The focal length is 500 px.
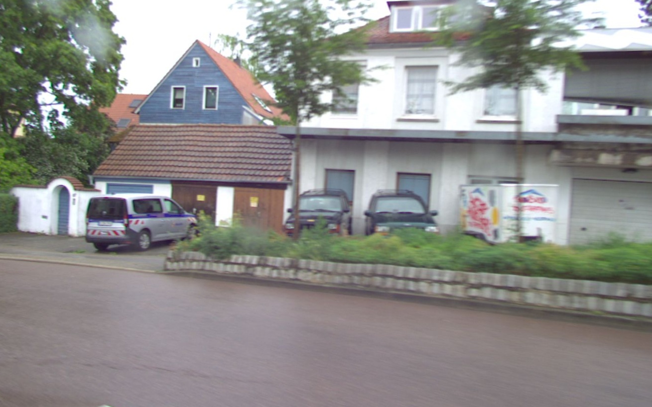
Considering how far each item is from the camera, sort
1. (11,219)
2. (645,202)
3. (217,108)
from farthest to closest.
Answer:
(217,108) → (11,219) → (645,202)

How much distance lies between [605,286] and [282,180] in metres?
13.4

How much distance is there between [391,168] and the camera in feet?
56.9

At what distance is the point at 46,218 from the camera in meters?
19.9

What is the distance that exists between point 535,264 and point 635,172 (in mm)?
11213

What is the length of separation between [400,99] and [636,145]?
711 centimetres

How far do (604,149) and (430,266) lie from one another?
1028cm

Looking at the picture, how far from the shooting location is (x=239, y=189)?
740 inches

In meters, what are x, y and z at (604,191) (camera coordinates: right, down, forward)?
(8.55, -0.36, 15.69)

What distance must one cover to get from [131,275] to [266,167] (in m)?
10.3

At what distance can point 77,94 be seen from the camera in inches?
959

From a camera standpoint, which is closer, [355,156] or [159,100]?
[355,156]

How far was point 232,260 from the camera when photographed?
8.97 metres

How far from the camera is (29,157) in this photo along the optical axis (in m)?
26.5

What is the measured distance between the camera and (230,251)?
9.07m

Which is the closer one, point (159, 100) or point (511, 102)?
point (511, 102)

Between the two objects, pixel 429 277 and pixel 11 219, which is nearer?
pixel 429 277

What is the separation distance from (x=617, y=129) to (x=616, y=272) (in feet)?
33.9

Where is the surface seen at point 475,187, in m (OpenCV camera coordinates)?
(4.37, -0.45, 14.83)

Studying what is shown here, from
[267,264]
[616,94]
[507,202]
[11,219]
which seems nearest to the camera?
[267,264]

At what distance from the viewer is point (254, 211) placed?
18653mm

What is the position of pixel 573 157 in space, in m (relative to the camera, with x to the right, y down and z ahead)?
(7.12, -1.30, 14.68)

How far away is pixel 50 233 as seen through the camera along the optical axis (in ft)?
65.2
